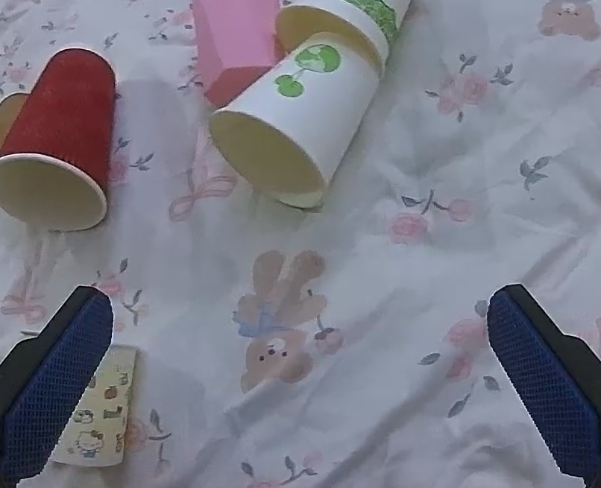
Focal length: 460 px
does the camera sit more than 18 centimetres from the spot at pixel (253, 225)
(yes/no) yes
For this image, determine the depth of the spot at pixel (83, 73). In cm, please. It's roughly 28.9 centimetres from the lens.
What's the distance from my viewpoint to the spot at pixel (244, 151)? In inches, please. Somewhere near 9.4 inches.
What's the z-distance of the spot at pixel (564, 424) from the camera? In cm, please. 7.4 centimetres, roughly.
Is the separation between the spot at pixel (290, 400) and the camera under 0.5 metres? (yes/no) yes
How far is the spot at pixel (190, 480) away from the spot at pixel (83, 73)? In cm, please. It's about 27.6 centimetres.
